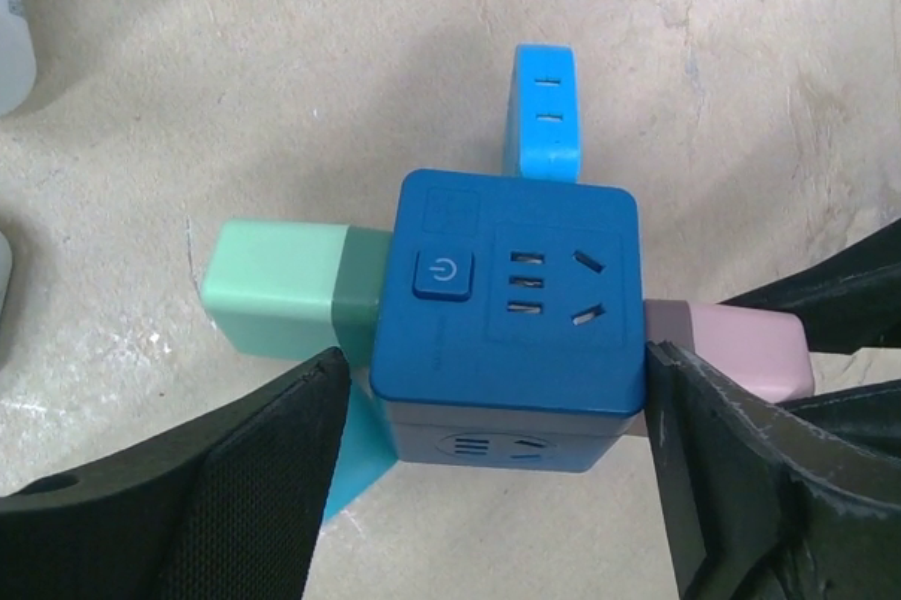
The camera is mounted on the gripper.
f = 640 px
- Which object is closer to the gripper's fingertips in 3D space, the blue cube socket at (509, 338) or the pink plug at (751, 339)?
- The blue cube socket
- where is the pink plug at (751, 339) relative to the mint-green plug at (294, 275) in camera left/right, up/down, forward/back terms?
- 11.1 cm right, 1.7 cm down and 1.1 cm forward
